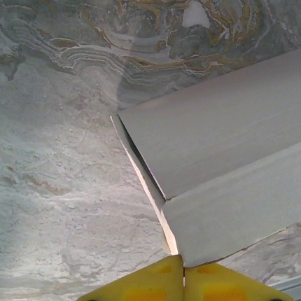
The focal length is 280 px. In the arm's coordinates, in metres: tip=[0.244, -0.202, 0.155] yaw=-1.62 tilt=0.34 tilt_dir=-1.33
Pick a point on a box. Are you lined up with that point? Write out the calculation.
Box: pixel (265, 161)
Where the gripper would land: (124, 154)
Gap right in the image ~ 0.034 m
Gap up in the image ~ 0.033 m, ignoring height (the point only appears below the landing spot because of the viewpoint)
Image right, in the arm's axes = (cos(yaw), sin(yaw)) = (cos(-1.62), sin(-1.62)) = (-0.049, -0.999)
Image up, in the arm's axes = (-sin(yaw), cos(yaw)) = (0.999, -0.049)
Move = gap right * image right + gap up * image up = 0.034 * (-0.049, -0.999) + 0.033 * (0.999, -0.049) = (0.031, -0.036) m
Target = tip + move = (0.244, -0.202) + (0.031, -0.036) = (0.275, -0.238) m
Distance to move = sqrt(0.031**2 + (-0.036)**2) = 0.048 m
Lined up (within 0.02 m)? 0.048 >= 0.02, so no
